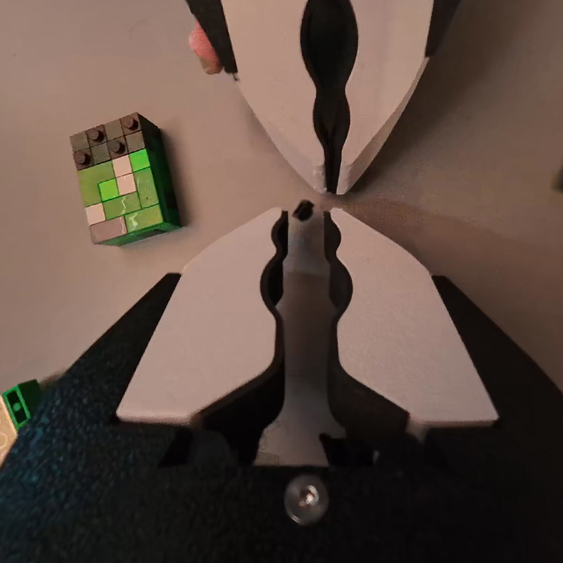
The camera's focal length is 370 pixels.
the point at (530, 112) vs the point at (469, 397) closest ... the point at (469, 397)
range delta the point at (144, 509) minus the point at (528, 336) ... -8.9cm
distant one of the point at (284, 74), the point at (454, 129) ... the point at (454, 129)
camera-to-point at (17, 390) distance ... 16.4cm
